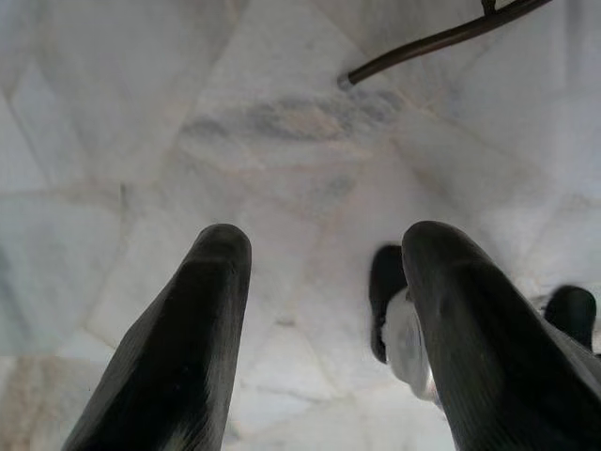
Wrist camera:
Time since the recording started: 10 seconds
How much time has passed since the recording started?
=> 10 seconds
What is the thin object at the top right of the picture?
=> It is a dark brown, slightly curved rod or tube with a greyish tip.
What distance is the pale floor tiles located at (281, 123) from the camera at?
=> 65.8 cm
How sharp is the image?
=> The image is rather soft and blurry, with little fine detail.
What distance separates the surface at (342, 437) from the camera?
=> 65.9 cm
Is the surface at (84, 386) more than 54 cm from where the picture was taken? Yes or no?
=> yes
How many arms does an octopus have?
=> An octopus has eight arms.
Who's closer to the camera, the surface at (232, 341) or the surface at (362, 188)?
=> the surface at (232, 341)
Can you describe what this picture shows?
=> Two dark gripper fingers point over a pale, marble-like floor, with a thin brown rod near the top and what looks like a person's feet in dark footwear at the lower right.
